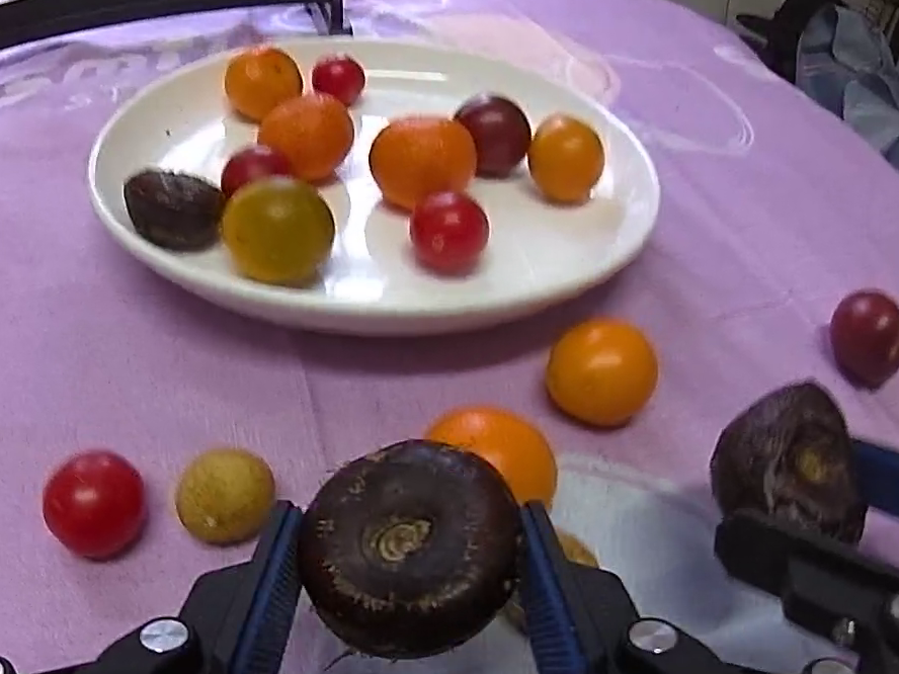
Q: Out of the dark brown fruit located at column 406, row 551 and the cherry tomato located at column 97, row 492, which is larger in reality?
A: The dark brown fruit
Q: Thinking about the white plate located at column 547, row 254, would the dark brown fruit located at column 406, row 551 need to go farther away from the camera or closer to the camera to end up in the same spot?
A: Farther
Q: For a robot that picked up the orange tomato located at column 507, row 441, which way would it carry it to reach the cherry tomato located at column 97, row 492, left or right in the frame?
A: Left
